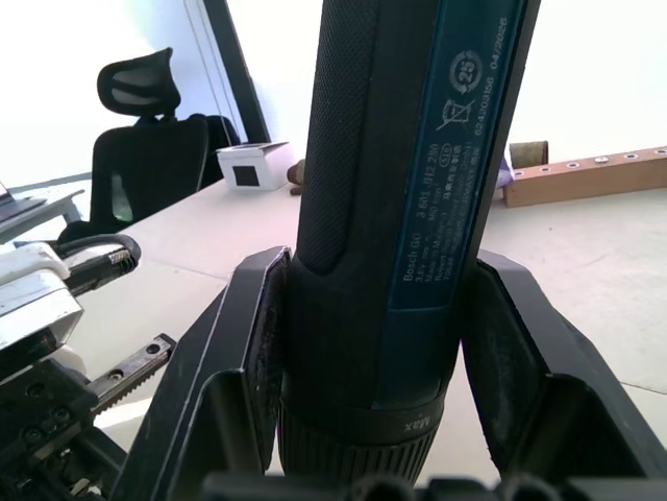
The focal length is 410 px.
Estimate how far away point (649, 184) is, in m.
0.420
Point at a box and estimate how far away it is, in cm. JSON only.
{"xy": [253, 167], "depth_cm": 70.2}
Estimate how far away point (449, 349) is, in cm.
7.9
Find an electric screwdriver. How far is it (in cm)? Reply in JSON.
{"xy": [418, 78], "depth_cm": 5.9}
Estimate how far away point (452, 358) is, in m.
0.081
